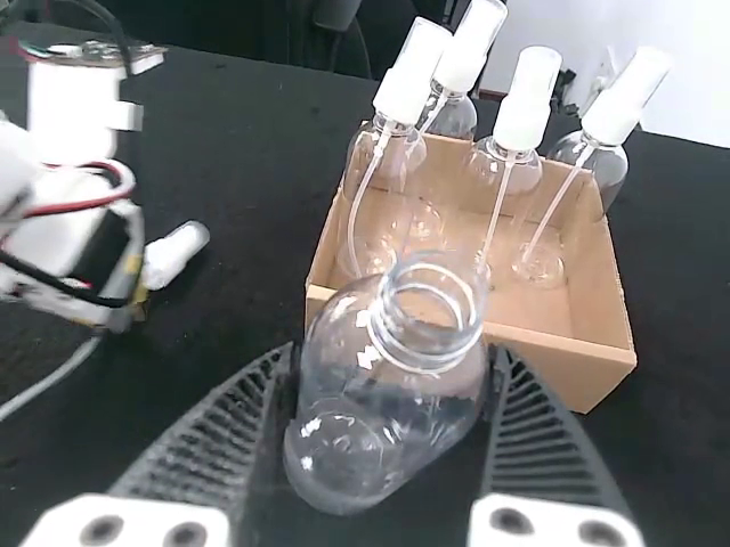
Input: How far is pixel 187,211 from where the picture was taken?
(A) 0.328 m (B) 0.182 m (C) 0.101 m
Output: A
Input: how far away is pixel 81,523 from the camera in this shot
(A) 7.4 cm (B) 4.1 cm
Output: A
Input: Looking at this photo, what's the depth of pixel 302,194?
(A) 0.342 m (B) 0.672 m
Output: A
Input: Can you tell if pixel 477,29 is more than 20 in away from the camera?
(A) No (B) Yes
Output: A
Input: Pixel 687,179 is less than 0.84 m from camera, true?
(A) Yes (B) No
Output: A
